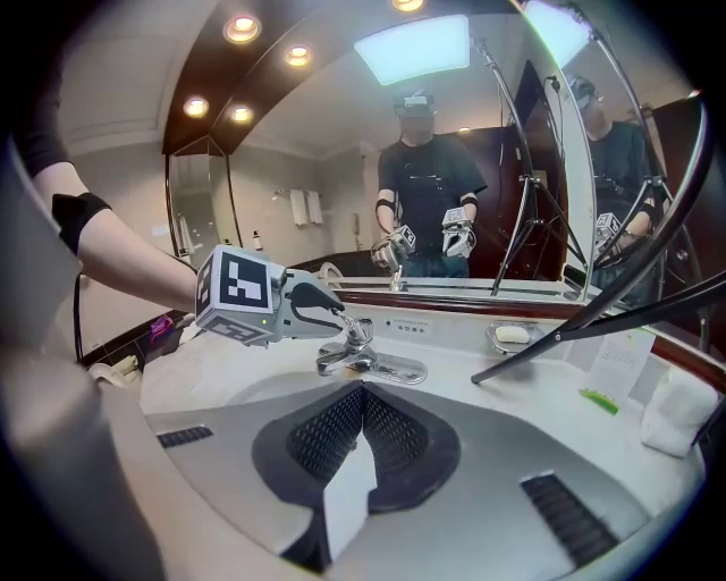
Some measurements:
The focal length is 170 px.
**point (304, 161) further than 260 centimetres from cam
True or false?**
false

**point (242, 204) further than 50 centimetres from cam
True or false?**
true

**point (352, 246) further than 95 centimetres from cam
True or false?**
true

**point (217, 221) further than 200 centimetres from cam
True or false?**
false

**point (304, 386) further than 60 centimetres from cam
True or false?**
false

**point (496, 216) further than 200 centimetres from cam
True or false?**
false

